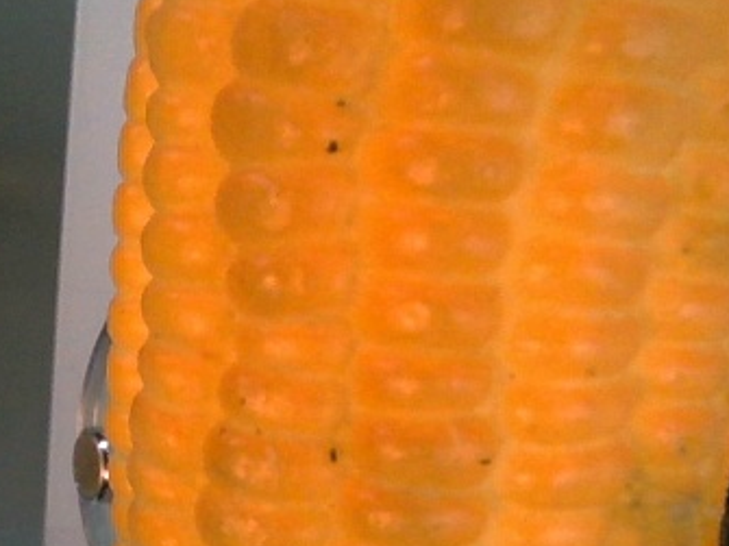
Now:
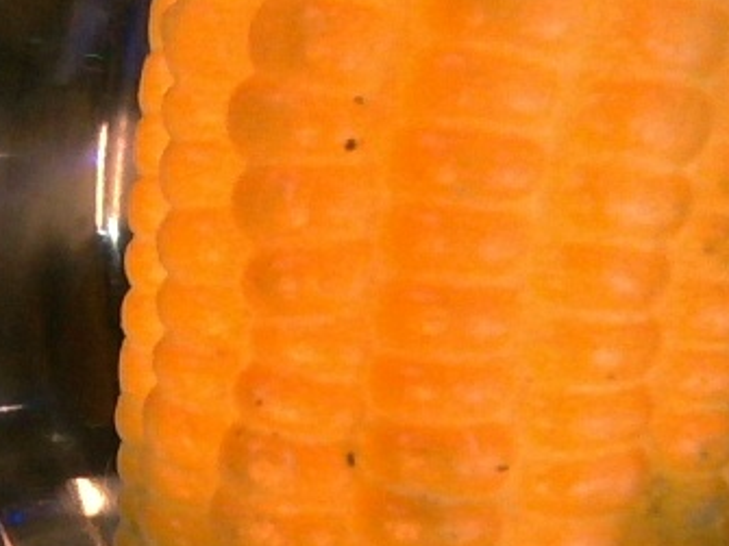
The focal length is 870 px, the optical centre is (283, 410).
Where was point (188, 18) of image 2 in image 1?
moved
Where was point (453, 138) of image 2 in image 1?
moved
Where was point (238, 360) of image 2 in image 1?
moved
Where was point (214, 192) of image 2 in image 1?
moved
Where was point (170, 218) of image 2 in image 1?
moved
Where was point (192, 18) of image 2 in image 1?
moved
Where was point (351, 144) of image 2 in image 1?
moved
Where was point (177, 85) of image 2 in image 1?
moved
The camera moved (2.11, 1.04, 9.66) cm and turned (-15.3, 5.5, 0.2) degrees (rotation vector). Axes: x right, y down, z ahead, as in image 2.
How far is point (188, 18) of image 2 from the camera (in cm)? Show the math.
In image 1: it moved, so can't triangulate
Depth ~ 6.1 cm
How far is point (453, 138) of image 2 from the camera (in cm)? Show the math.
In image 1: it moved, so can't triangulate
Depth ~ 5.5 cm
